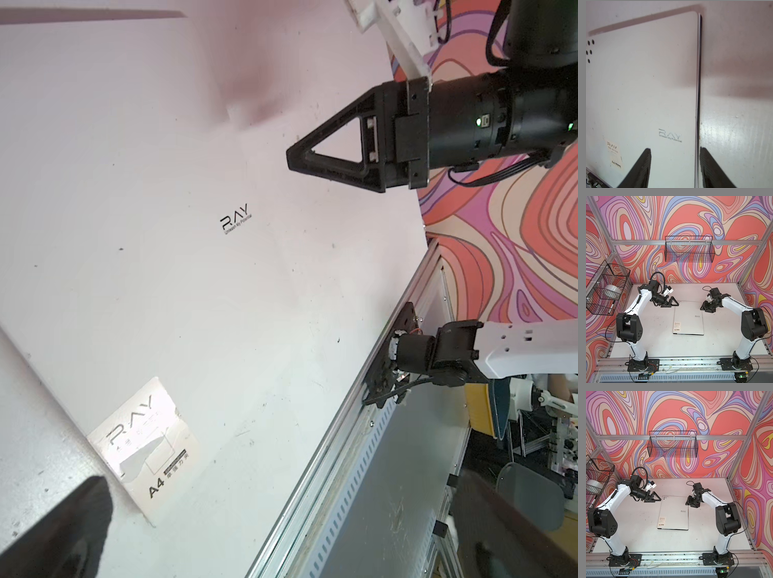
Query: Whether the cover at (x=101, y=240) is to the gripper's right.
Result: no
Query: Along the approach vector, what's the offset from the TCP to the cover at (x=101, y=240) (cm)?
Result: around 18 centimeters
